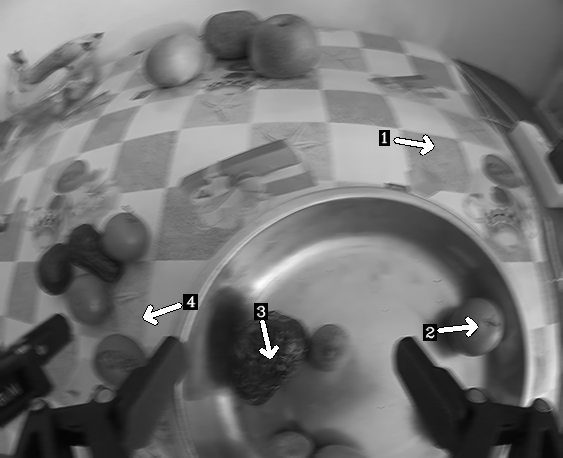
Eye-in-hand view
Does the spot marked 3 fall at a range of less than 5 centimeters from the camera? No
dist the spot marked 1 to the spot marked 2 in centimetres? My estimate is 15.3 centimeters.
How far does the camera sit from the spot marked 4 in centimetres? Maybe 15.6 centimeters.
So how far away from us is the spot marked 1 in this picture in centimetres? It's about 20.3 centimeters away.
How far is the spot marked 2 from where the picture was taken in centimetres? Estimated at 12.0 centimeters.
